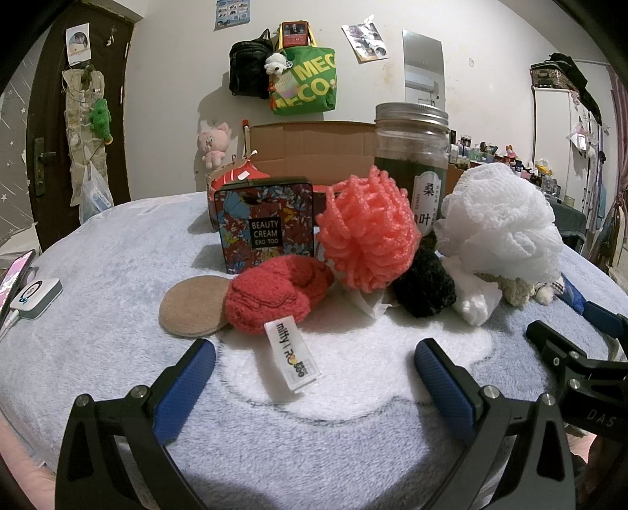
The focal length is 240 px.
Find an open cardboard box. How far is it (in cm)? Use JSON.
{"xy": [314, 144], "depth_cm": 43.9}
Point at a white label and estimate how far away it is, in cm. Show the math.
Position in the image: (292, 355)
Endpoints: (274, 361), (306, 345)
Span in pixels = √((306 − 274)² + (361 − 345)²) = 36 px
Physical span ≈ 1.4 cm
Distance from the camera = focal length × physical span ÷ span in pixels = 240 × 1.4 ÷ 36 = 9.3 cm
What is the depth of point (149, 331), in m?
0.115
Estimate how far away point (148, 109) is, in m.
0.944
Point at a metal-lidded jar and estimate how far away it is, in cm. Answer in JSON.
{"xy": [412, 156], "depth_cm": 13.6}
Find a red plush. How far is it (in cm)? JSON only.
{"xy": [274, 294], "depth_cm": 10.7}
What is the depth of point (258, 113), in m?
1.078
